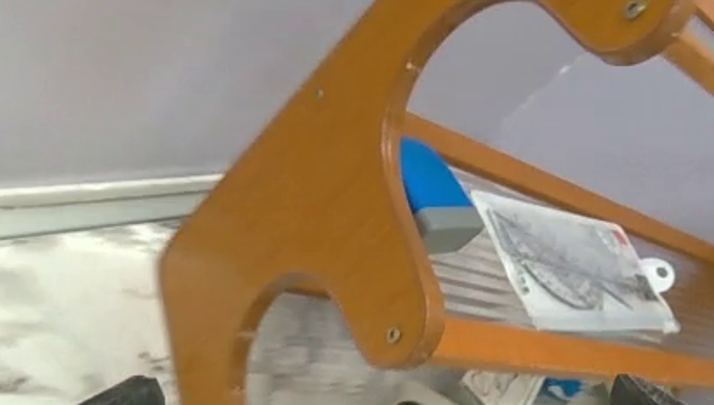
> I need to know if point (541, 91) is closer than 100 centimetres to the camera.
Yep
> Checking: how far is point (426, 278) from my camera right now?
The camera is 28.4 centimetres from point (426, 278).
> Estimate the camera's range to point (280, 237).
35.0 centimetres, roughly.
